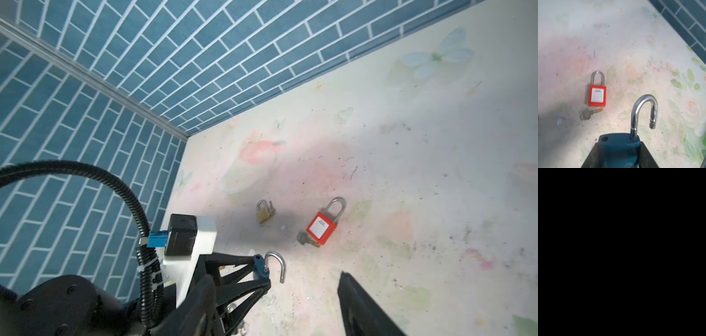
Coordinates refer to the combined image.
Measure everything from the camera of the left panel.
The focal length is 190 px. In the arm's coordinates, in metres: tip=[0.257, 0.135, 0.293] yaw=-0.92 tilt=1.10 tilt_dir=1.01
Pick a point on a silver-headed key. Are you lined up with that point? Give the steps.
Silver-headed key: at (305, 239)
Where the gripper would land if lowered vertically: (374, 289)
Error right in the image ≈ -0.108 m
Error up in the image ≈ 0.086 m
Image right, in the arm's axes = (cos(yaw), sin(yaw)) = (cos(-0.92), sin(-0.92)) = (0.606, -0.796)
Image up, in the arm's axes = (-sin(yaw), cos(yaw)) = (0.796, 0.606)
Move = error right × image right + error up × image up = -0.108 × (0.606, -0.796) + 0.086 × (0.796, 0.606) = (0.003, 0.138) m
New position = tip + move = (0.257, 0.135) + (0.003, 0.138) = (0.260, 0.273) m
Distance to move = √(0.003² + 0.138²) = 0.138 m
Lined up (within 0.02 m)? 0.138 ≥ 0.02, so no
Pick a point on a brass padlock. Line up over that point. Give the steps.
Brass padlock: at (262, 214)
Where the gripper would land if lowered vertically: (374, 289)
Error right in the image ≈ -0.212 m
Error up in the image ≈ 0.152 m
Image right, in the arm's axes = (cos(yaw), sin(yaw)) = (cos(-0.92), sin(-0.92)) = (0.606, -0.796)
Image up, in the arm's axes = (-sin(yaw), cos(yaw)) = (0.796, 0.606)
Move = error right × image right + error up × image up = -0.212 × (0.606, -0.796) + 0.152 × (0.796, 0.606) = (-0.007, 0.261) m
New position = tip + move = (0.257, 0.135) + (-0.007, 0.261) = (0.250, 0.396) m
Distance to move = √((-0.007)² + 0.261²) = 0.261 m
Lined up before the move (within 0.02 m)? 0.261 ≥ 0.02, so no
